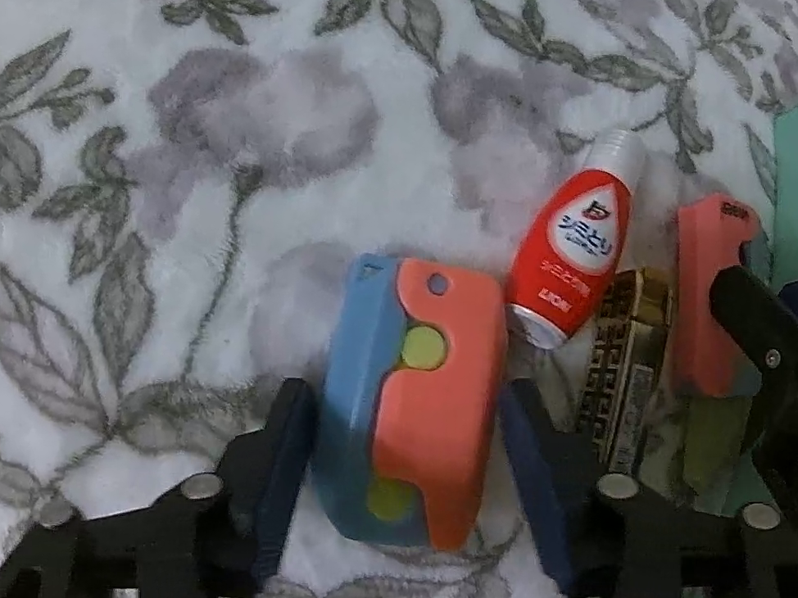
If we want the red squeeze bottle located at 567,260 and the orange-and-blue toy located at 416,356 less likely to touch, which way should the orange-and-blue toy be nudged sideways in the picture, left or right?
left
Which way should I push the orange-and-blue toy to get it farther from the red squeeze bottle located at 567,260: right or left, from the camera's view?
left
